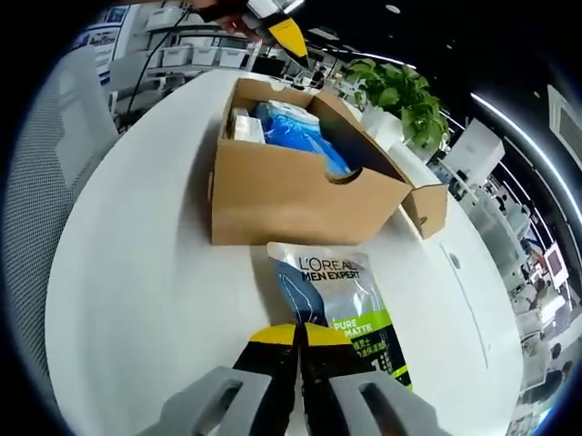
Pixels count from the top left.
Query: Looking at this photo, is the point at [168, 339] farther from the camera than the point at [164, 272]? (Y/N)
Result: N
Query: How far from the camera would you say the round white table at [137, 272] is in mm?
Result: about 102 millimetres
Query: Report the depth value at the box at [299, 204]. In mm, please.
Result: about 128 millimetres
Query: Q: distance between the box at [299, 204] and the round white table at [137, 272] in mm?
Result: about 132 millimetres
Query: Please tell me the depth of the point at [155, 210] as seen from the camera. In mm, please.
Result: about 138 millimetres
Query: Between the point at [304, 179] and the point at [238, 83], what's closest to the camera?
Result: the point at [304, 179]
Query: Please tell me whether the point at [382, 161] or the point at [347, 358] is farther from the camera.
Result: the point at [382, 161]
Query: Estimate the distance that separates the point at [382, 161] and the point at [164, 272]. In mm, please.
Result: about 219 millimetres
